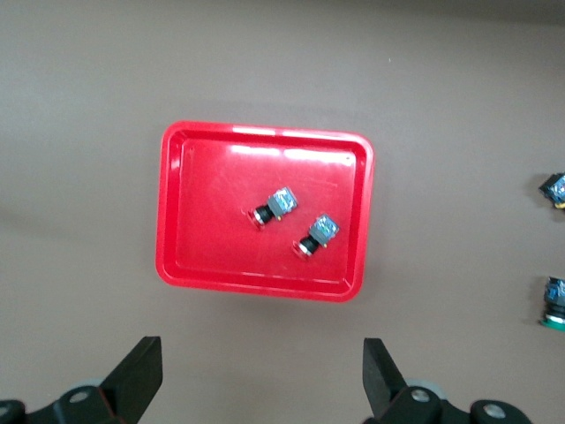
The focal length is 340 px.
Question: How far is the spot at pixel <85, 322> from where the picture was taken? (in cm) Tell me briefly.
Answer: About 59.8cm.

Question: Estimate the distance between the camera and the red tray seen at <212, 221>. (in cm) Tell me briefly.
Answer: Depth: 56.7cm.

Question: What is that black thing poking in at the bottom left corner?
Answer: a gripper finger

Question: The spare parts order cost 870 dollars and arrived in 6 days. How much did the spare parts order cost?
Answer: The spare parts order cost 870 dollars.

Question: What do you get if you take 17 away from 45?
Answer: 28

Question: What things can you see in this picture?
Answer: red tray, small push-button-like parts, black gripper fingers, grey surface

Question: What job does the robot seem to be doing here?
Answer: sorting small parts with a tray

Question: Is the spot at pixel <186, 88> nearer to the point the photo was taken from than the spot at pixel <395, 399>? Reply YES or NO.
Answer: NO.

